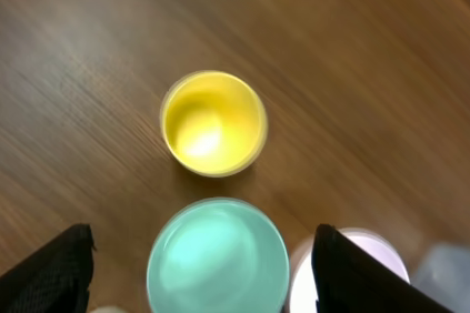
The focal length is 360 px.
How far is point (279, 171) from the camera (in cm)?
35.7
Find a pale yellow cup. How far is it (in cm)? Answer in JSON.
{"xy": [212, 113], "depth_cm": 33.9}
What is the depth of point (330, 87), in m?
0.376
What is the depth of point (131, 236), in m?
0.324
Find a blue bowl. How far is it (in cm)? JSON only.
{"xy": [218, 264], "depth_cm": 33.5}
